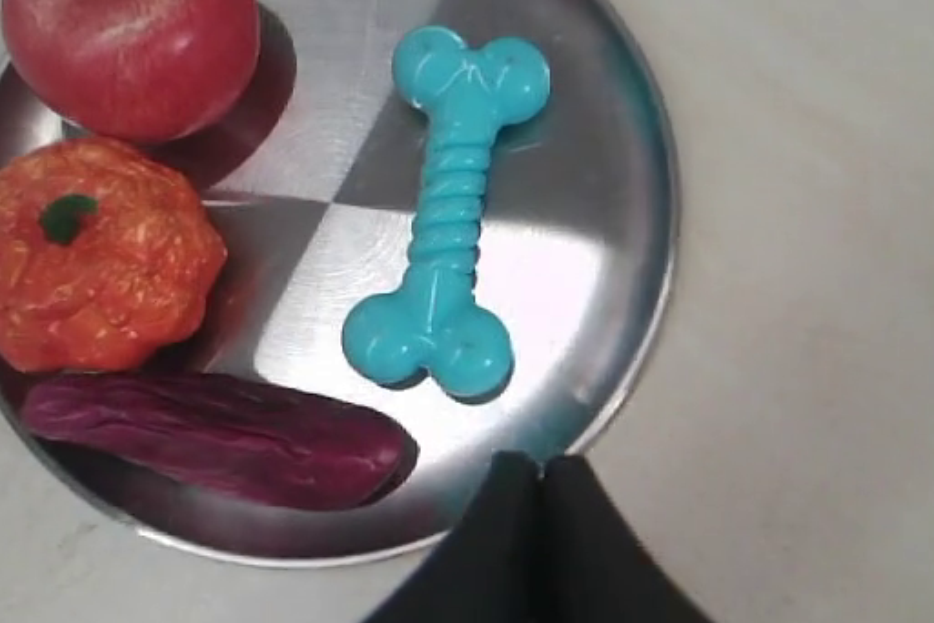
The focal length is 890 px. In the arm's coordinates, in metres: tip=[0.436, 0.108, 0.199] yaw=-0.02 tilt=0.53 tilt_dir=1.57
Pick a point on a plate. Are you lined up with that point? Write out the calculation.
Plate: pixel (308, 172)
Where the gripper would land: (519, 487)
Gap right in the image ≈ -0.082 m
Gap up in the image ≈ 0.117 m
Image right, in the arm's axes = (cos(yaw), sin(yaw)) = (cos(-0.02), sin(-0.02)) = (1.000, -0.020)
Image up, in the arm's axes = (-sin(yaw), cos(yaw)) = (0.020, 1.000)
Move = gap right × image right + gap up × image up = -0.082 × (1.000, -0.020) + 0.117 × (0.020, 1.000) = (-0.080, 0.119) m
Target = tip + move = (0.436, 0.108) + (-0.080, 0.119) = (0.356, 0.227) m
Distance to move = √((-0.080)² + 0.119²) = 0.143 m
Lined up (within 0.02 m)? 0.143 ≥ 0.02, so no
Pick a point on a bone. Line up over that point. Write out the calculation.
Bone: pixel (430, 326)
Where the gripper would land: (519, 487)
Gap right in the image ≈ -0.031 m
Gap up in the image ≈ 0.054 m
Image right, in the arm's axes = (cos(yaw), sin(yaw)) = (cos(-0.02), sin(-0.02)) = (1.000, -0.020)
Image up, in the arm's axes = (-sin(yaw), cos(yaw)) = (0.020, 1.000)
Move = gap right × image right + gap up × image up = -0.031 × (1.000, -0.020) + 0.054 × (0.020, 1.000) = (-0.030, 0.055) m
Target = tip + move = (0.436, 0.108) + (-0.030, 0.055) = (0.406, 0.163) m
Distance to move = √((-0.030)² + 0.055²) = 0.063 m
Lined up already (within 0.02 m)? 0.063 ≥ 0.02, so no
